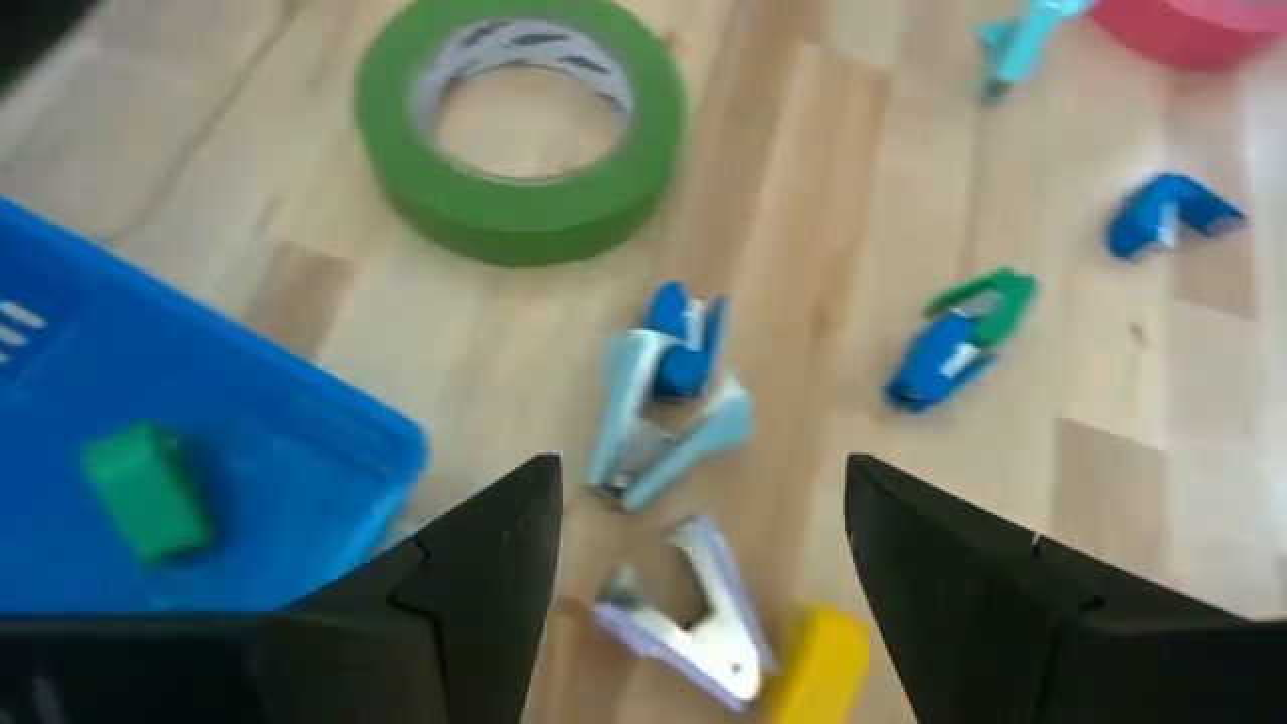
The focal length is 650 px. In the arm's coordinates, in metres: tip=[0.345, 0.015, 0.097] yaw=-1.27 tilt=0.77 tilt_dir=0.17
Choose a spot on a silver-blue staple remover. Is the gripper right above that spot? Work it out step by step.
Silver-blue staple remover: at (632, 399)
Going straight down, the gripper lands at: (641, 563)
Gap right in the picture ≈ -0.005 m
Gap up in the picture ≈ 0.047 m
Picture right, in the arm's axes = (cos(yaw), sin(yaw)) = (cos(-1.27), sin(-1.27)) = (0.296, -0.955)
Picture up, in the arm's axes = (-sin(yaw), cos(yaw)) = (0.955, 0.296)
Move = gap right × picture right + gap up × picture up = -0.005 × (0.296, -0.955) + 0.047 × (0.955, 0.296) = (0.043, 0.019) m
Goal = tip + move = (0.345, 0.015) + (0.043, 0.019) = (0.388, 0.034) m
Length of the move = √(0.043² + 0.019²) = 0.047 m
Lined up (within 0.02 m)? 0.047 ≥ 0.02, so no
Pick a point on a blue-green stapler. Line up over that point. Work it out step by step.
Blue-green stapler: at (956, 344)
Going straight down, the gripper lands at: (641, 563)
Gap right in the picture ≈ 0.112 m
Gap up in the picture ≈ 0.074 m
Picture right, in the arm's axes = (cos(yaw), sin(yaw)) = (cos(-1.27), sin(-1.27)) = (0.296, -0.955)
Picture up, in the arm's axes = (-sin(yaw), cos(yaw)) = (0.955, 0.296)
Move = gap right × picture right + gap up × picture up = 0.112 × (0.296, -0.955) + 0.074 × (0.955, 0.296) = (0.104, -0.085) m
Goal = tip + move = (0.345, 0.015) + (0.104, -0.085) = (0.449, -0.070) m
Length of the move = √(0.104² + (-0.085)²) = 0.134 m
Lined up before moving (within 0.02 m)? 0.134 ≥ 0.02, so no
